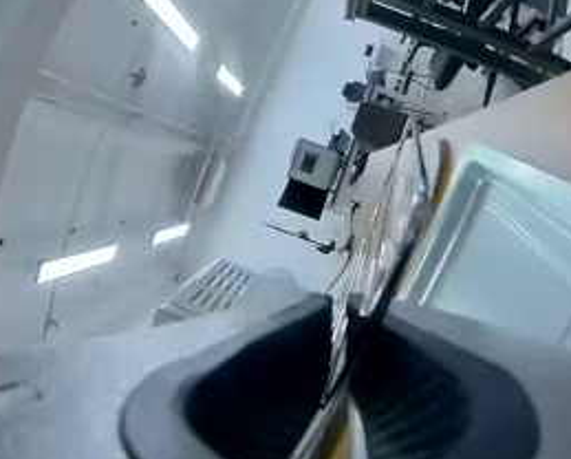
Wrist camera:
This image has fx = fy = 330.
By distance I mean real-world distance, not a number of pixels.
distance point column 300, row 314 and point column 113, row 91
3.96m
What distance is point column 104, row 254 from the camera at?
3.76m
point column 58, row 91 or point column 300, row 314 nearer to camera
Point column 300, row 314
